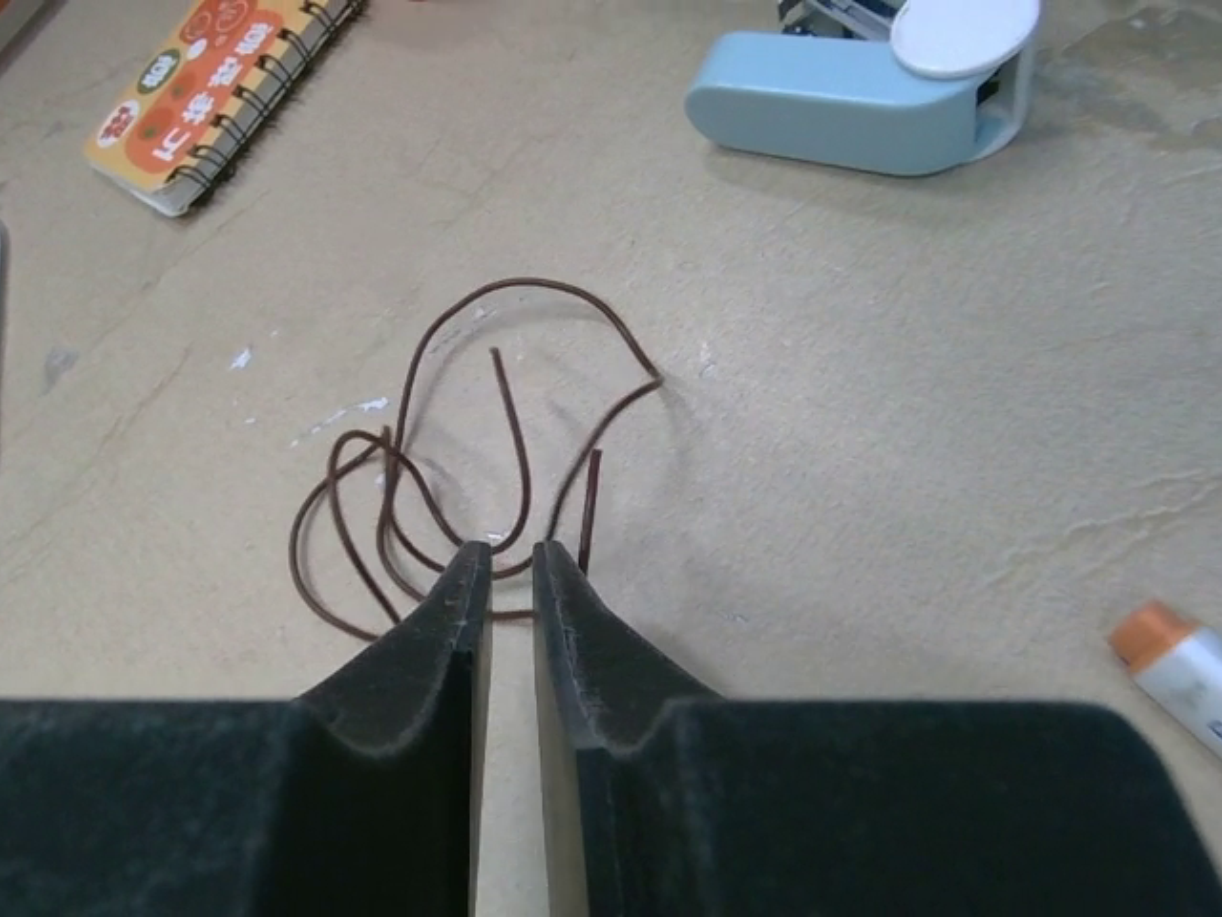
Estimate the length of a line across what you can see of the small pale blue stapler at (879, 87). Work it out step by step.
Actual size ≈ 6.8 cm
Endpoints: (692, 87), (1032, 87)
Size in the image = 1032 - 692 = 340 px
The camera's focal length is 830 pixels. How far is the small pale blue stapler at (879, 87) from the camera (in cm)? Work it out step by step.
Depth = focal length × actual size / size in the image = 830 × 6.8 / 340 = 16.6 cm
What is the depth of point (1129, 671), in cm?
12.8
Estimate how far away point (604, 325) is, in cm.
19.9
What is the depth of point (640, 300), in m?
0.20
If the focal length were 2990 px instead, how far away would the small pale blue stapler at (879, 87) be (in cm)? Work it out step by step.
Depth = focal length × actual size / size in the image = 2990 × 6.8 / 340 = 59.8 cm
